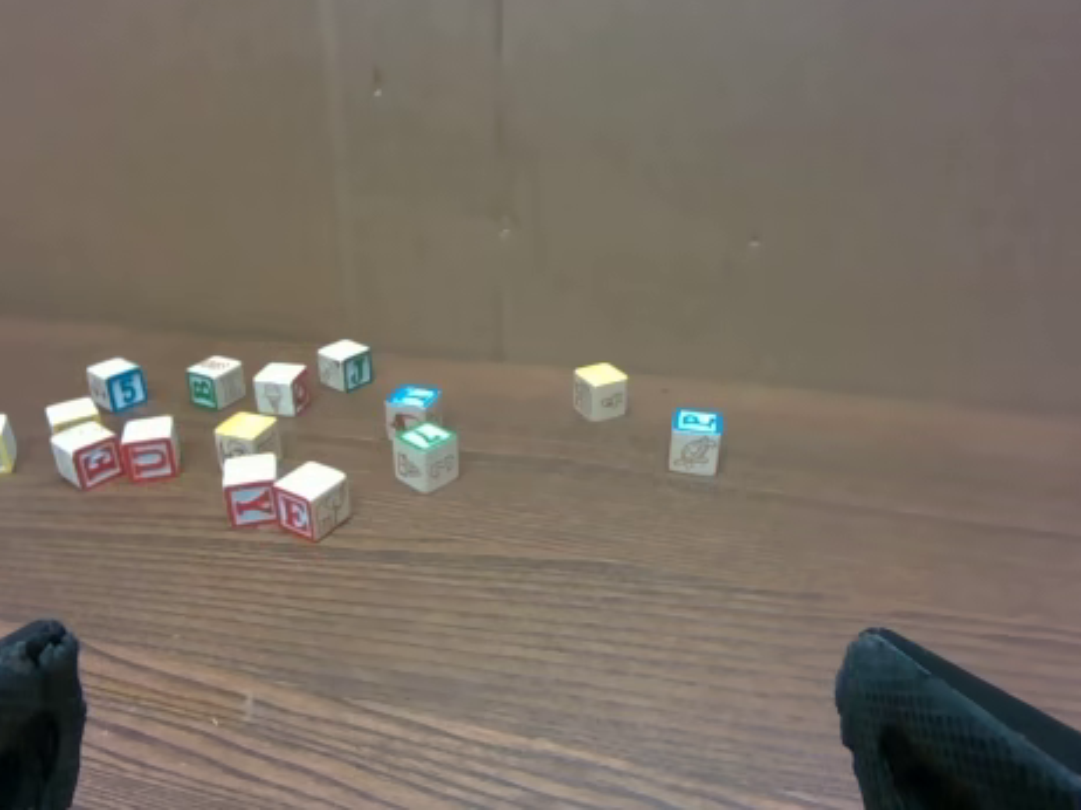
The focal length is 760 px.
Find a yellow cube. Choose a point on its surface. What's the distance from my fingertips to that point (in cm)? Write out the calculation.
Where the fingertips would meet: pixel (476, 664), depth ≈ 9.5 cm
Yellow cube: pixel (246, 436), depth ≈ 47.7 cm
Ahead = object depth − fingertip depth = 47.7 − 9.5 = 38.2 cm
Right of the fingertips ≈ -14.5 cm
Down from the fingertips ≈ -0.3 cm
Straight-line distance = √(ahead² + right² + down²) = √(38.2² + (-14.5)² + (-0.3)²) = 40.9 cm
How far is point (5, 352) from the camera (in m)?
0.699
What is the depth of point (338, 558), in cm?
41.2
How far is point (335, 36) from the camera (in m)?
0.579
